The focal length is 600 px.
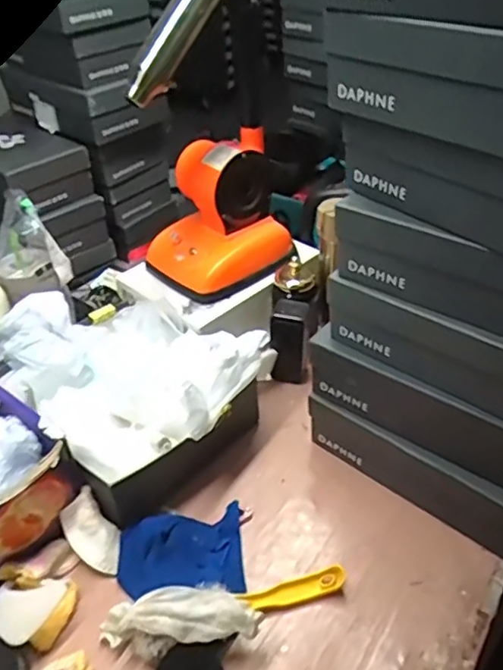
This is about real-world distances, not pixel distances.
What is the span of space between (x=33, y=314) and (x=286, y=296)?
0.381 metres

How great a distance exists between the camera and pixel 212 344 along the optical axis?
0.852 metres

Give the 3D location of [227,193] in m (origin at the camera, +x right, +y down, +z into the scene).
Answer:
(-0.037, -0.222, 0.926)

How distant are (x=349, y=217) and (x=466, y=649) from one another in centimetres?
47.2

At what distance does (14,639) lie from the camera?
0.649m

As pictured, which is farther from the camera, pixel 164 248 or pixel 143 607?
pixel 164 248

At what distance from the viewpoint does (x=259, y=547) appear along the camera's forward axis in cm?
74.7

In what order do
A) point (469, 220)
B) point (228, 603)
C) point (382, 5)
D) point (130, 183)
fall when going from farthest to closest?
point (130, 183) > point (228, 603) > point (469, 220) > point (382, 5)

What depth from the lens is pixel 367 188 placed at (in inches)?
24.86

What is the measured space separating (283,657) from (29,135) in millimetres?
954

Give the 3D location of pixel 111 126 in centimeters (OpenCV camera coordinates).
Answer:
(-24.9, -37.2, 105.3)

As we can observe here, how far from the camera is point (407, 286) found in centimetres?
63.1

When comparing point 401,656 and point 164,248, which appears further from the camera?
point 164,248

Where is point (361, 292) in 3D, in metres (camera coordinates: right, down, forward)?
(0.126, -0.048, 0.674)

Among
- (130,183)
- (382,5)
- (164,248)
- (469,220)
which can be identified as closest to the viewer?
(382,5)

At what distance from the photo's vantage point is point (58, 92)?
3.456ft

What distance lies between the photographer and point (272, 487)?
81.2 cm

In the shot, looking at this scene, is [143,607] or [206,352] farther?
[206,352]

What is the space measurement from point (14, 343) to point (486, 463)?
2.162 feet

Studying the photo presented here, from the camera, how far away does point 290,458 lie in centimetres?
84.1

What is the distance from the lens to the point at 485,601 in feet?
2.202

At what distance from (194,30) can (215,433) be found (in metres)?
0.545

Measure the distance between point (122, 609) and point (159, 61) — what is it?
0.659m
